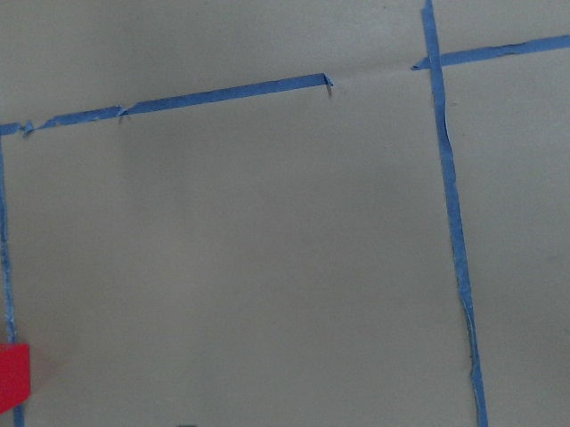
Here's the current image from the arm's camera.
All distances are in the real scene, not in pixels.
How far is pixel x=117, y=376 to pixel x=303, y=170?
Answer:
9.6 in.
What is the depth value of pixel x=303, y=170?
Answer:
13.8 in.
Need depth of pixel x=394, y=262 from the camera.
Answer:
13.3 in.
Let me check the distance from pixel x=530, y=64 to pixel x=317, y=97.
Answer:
6.8 in.
